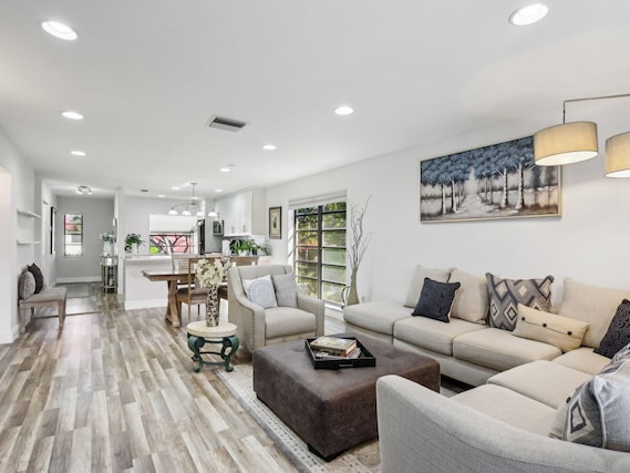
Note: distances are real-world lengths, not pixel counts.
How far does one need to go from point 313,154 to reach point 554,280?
3098 millimetres

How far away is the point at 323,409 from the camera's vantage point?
199cm

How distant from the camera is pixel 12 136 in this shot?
161 inches

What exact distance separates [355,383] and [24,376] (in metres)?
3.20

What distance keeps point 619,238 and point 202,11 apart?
3.25 meters

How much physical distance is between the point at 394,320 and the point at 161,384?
2243mm

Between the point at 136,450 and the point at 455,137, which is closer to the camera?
the point at 136,450

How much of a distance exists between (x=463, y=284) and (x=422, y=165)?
1.50m

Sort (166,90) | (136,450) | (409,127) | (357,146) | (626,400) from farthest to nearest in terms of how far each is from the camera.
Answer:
(357,146), (409,127), (166,90), (136,450), (626,400)

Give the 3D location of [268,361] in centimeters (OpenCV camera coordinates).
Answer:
(-35, 94, 263)

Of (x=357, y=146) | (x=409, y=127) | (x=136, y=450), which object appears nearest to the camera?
(x=136, y=450)

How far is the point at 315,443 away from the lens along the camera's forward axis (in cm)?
205

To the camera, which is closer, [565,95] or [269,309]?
[565,95]

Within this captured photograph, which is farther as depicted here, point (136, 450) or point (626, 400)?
point (136, 450)

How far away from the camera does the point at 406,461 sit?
123 centimetres

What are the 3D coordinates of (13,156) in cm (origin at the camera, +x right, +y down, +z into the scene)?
(-375, -99, 446)

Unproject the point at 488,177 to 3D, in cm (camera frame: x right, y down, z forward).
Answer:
(175, -59, 345)

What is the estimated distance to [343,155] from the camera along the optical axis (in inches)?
187

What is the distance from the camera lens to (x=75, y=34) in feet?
6.56

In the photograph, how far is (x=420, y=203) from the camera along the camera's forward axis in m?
4.17

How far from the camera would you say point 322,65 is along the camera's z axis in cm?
231

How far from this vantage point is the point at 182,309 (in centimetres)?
615

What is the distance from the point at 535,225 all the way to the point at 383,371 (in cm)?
202
